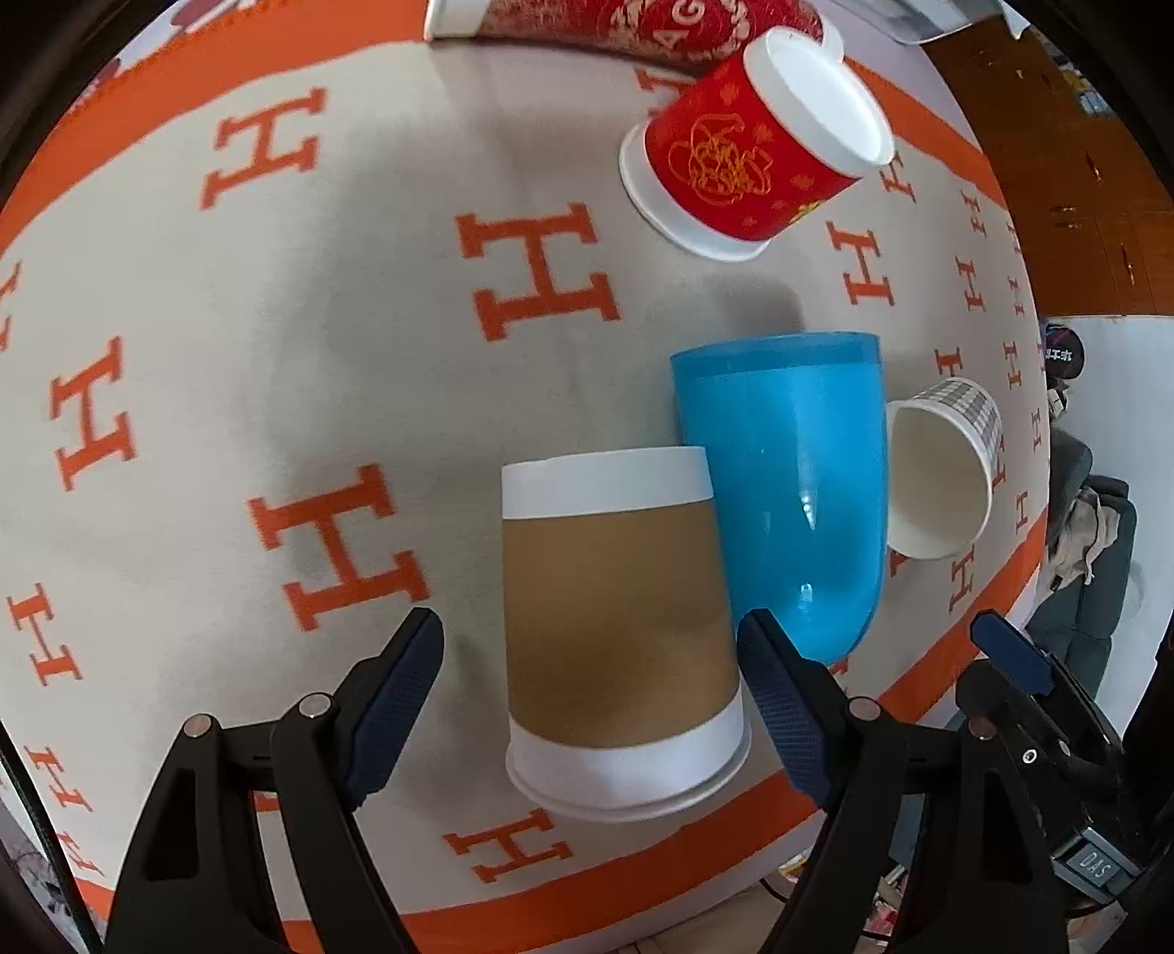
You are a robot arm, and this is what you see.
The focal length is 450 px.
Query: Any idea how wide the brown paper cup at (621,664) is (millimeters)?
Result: 55 mm or so.
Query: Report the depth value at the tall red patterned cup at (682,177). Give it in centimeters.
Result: It's roughly 13.5 cm from the lens.
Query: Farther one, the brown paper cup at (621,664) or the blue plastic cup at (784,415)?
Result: The blue plastic cup, I'd say.
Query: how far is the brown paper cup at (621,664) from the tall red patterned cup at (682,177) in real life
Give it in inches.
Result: Best guess: 6.5 in.
